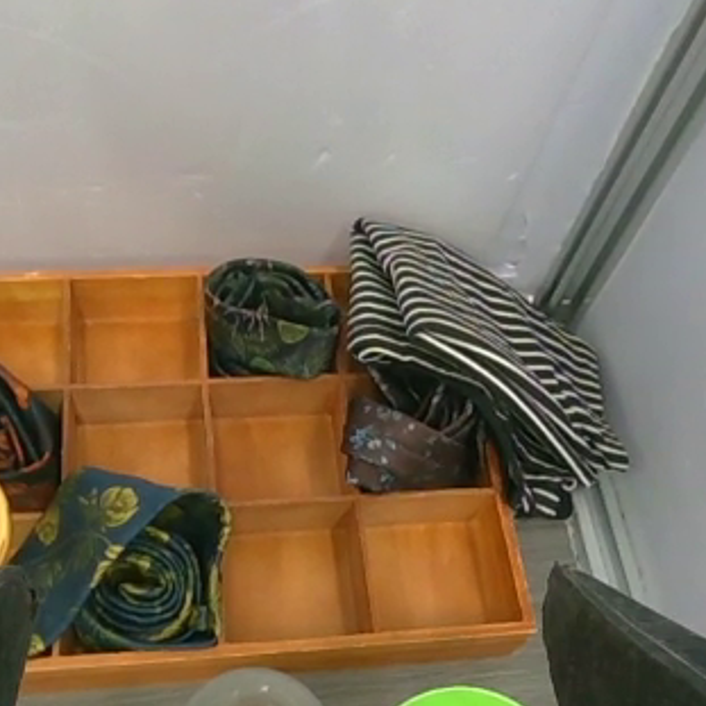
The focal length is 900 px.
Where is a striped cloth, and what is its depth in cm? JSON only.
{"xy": [432, 316], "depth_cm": 49.1}
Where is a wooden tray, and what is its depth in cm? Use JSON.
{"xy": [341, 577], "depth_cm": 53.8}
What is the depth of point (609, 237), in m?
0.600
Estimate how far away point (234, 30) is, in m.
0.457
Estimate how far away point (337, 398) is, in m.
0.566
